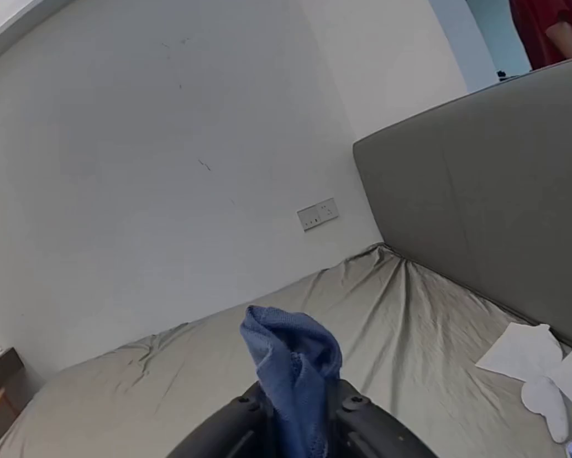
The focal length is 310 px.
I want to know how far the spot at 530,351 is from the camera.
A. 93 centimetres B. 65 centimetres C. 45 centimetres D. 31 centimetres
Answer:
C
Range to the spot at 560,261?
A. 19 centimetres B. 39 centimetres
Answer:
B
quick check: the spot at 58,162 or the spot at 84,396 closer to cam?
A. the spot at 84,396 B. the spot at 58,162
Answer:
A
The spot at 515,402 or the spot at 118,198, farther from camera?
A. the spot at 118,198 B. the spot at 515,402
Answer:
A
